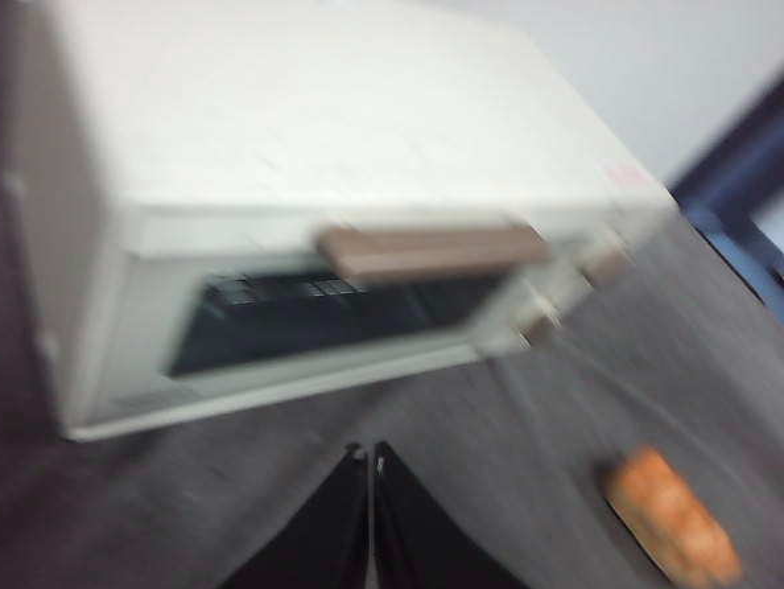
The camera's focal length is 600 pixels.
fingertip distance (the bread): 420 mm
